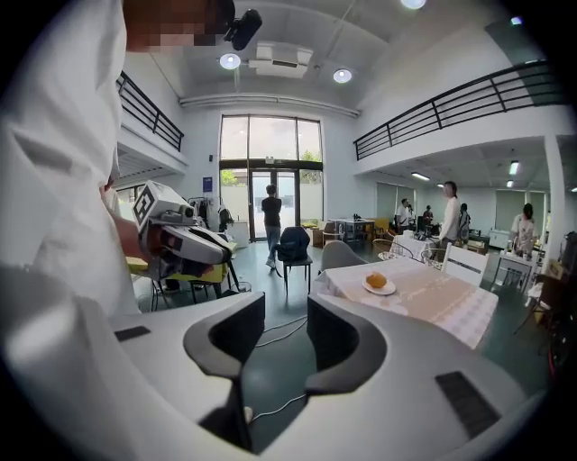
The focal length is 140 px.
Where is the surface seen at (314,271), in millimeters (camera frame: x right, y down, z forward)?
(482, 827, 2460)

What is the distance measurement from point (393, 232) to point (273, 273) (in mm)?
5151

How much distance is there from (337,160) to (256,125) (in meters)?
3.093

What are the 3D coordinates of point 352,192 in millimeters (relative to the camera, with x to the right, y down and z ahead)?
(2409, -1324, 4720)

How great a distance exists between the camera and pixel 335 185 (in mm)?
4533

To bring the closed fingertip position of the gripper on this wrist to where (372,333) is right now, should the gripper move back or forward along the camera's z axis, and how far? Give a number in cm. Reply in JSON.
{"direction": "back", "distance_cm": 5.7}

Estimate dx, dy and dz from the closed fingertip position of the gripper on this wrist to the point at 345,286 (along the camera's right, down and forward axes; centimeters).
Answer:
(27.0, 22.0, 46.3)

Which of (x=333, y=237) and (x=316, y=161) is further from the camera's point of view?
(x=316, y=161)

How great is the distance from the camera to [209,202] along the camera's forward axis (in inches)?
137.37

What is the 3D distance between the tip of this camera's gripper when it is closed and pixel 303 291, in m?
1.996

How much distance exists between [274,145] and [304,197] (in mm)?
2080

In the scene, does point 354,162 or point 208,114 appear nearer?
point 208,114

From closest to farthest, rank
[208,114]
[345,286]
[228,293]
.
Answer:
[345,286], [228,293], [208,114]

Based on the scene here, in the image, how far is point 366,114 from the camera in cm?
356.7

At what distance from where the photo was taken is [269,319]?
135.6cm

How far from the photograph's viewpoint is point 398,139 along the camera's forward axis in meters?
2.756

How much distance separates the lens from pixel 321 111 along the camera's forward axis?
13.371 feet

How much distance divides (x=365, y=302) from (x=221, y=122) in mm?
5413

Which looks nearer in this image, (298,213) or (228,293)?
(228,293)

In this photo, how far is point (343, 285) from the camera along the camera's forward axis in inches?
22.75

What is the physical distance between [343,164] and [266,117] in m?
3.242

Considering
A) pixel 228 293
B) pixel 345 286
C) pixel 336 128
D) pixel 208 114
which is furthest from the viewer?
pixel 336 128

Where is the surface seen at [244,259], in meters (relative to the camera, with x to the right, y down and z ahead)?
(-1.020, 0.754, 3.042)

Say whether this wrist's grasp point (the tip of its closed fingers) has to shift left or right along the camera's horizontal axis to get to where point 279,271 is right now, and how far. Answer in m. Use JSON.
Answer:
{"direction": "left", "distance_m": 0.155}

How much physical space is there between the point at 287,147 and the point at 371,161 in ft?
9.391

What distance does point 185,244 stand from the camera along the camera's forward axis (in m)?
0.172

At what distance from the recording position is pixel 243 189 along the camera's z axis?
415.9cm
